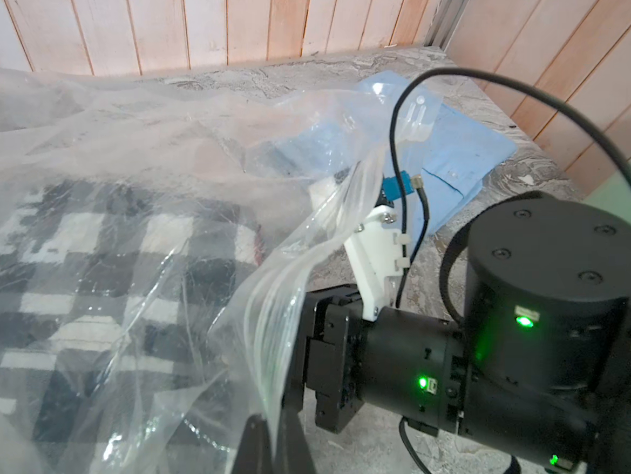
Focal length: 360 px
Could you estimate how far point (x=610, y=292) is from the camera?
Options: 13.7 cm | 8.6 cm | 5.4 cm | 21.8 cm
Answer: 13.7 cm
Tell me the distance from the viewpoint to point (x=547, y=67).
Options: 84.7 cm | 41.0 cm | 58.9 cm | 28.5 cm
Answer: 58.9 cm
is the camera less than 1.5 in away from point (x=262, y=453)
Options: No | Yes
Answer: No
